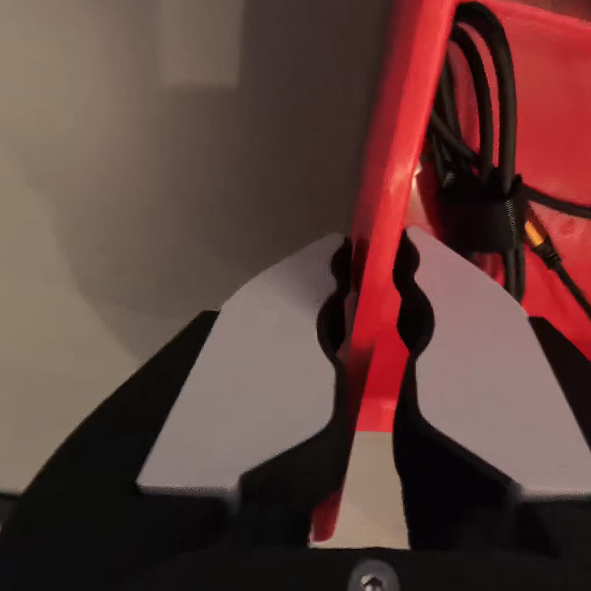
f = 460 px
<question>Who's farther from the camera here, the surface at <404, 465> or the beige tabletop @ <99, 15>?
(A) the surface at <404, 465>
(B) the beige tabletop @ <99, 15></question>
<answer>(B)</answer>
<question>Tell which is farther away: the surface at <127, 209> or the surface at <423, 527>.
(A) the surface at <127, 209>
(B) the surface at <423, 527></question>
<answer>(B)</answer>
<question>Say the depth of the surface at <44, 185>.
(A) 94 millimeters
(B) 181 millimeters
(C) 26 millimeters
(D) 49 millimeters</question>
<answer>(B)</answer>
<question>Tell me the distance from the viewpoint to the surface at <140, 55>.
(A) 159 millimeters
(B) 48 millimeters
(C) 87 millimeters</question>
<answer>(A)</answer>
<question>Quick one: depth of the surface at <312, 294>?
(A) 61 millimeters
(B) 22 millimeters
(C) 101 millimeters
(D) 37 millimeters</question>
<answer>(C)</answer>
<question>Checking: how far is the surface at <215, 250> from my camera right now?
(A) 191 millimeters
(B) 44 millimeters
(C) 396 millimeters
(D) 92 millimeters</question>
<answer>(A)</answer>
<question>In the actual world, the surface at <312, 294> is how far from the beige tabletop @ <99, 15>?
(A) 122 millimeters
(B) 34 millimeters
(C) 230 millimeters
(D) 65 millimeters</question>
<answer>(A)</answer>
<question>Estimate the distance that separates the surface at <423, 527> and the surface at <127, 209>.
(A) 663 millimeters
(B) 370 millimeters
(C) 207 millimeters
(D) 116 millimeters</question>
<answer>(C)</answer>
